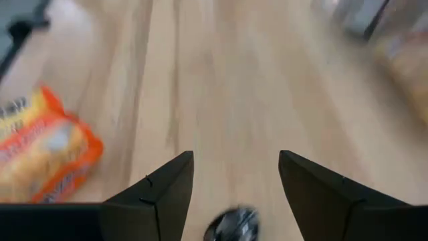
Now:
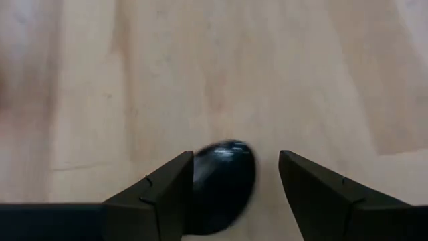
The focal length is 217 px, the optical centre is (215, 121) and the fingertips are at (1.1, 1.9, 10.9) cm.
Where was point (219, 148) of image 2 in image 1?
[235, 212]
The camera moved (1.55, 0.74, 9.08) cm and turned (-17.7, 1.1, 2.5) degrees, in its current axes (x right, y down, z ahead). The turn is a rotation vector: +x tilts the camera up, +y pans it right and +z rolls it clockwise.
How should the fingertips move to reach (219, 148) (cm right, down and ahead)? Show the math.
In image 1: (235, 212)
Lens distortion: small, but the parallax is too slight for a reliable depth
Estimated depth ≈ 11.4 cm
Right of the camera = (x − centre x) × depth / focal length = (219 − 215) × 11.4 / 217 = 0.2 cm
Down from the camera = (y − centre y) × depth / focal length = (148 − 121) × 11.4 / 217 = 1.4 cm
Offset = (right, down, depth) − fingertips = (0.2, 1.4, 11.4) − (1.1, 1.9, 10.9) = (-0.9, -0.5, 0.5) cm
Between the fingers? maybe
